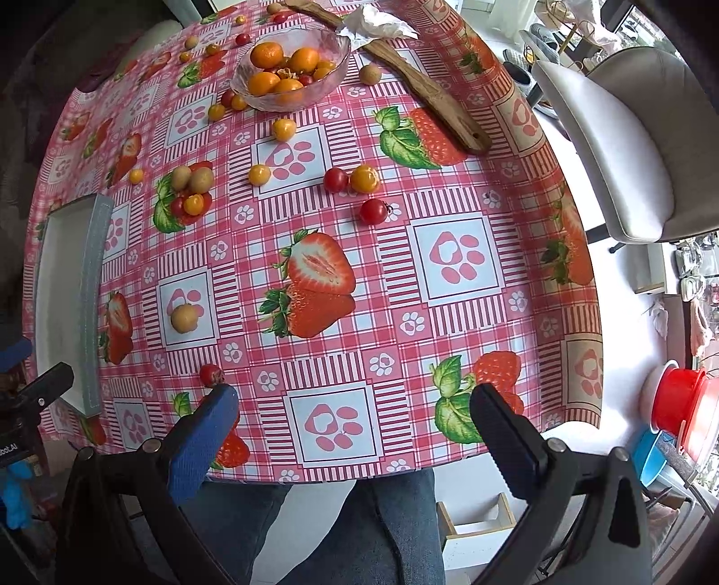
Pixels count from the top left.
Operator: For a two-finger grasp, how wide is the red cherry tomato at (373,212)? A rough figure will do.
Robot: 2 cm.
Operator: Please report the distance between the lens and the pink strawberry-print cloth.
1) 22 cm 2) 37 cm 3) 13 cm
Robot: 1
